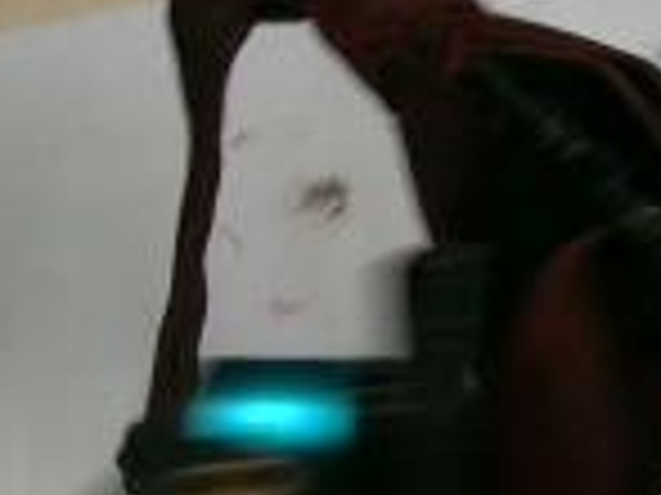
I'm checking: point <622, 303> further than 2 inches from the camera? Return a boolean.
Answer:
True
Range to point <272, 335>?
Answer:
12.6 inches
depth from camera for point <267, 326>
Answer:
12.7 inches
